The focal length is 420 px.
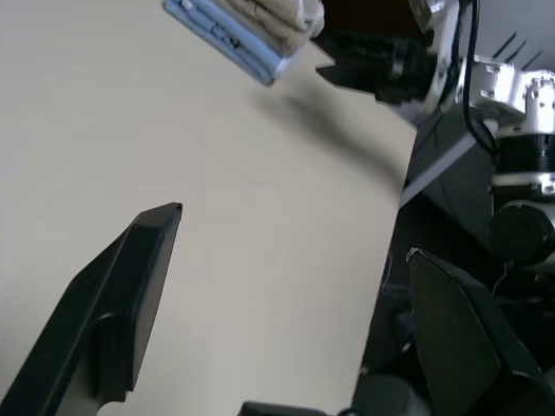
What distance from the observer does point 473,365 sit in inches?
3.49

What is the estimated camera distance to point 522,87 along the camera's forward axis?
43.8 centimetres

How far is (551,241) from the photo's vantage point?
0.409 metres

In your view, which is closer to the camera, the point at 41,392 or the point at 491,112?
the point at 41,392

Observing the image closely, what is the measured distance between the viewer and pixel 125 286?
3.15 inches

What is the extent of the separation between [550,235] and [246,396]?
1.093ft

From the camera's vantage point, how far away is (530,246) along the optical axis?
420mm

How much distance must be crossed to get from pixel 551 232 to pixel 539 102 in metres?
0.137

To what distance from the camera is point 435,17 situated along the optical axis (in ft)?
1.413

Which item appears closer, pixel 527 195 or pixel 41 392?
pixel 41 392

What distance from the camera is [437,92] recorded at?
0.420 meters

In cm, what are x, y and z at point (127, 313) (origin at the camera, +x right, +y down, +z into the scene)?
(-2.7, 1.9, 7.4)

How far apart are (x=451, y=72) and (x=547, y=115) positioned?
11.3 centimetres

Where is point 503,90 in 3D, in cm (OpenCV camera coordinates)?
(23.2, -12.0, 43.0)

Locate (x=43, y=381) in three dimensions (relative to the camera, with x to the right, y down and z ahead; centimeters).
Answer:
(-3.4, 2.5, 6.0)

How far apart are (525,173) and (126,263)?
0.463 meters

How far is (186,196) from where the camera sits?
35.3 centimetres

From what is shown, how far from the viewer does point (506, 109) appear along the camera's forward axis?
1.424 feet

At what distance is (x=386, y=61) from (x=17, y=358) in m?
0.403

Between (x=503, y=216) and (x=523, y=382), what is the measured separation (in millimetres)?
409
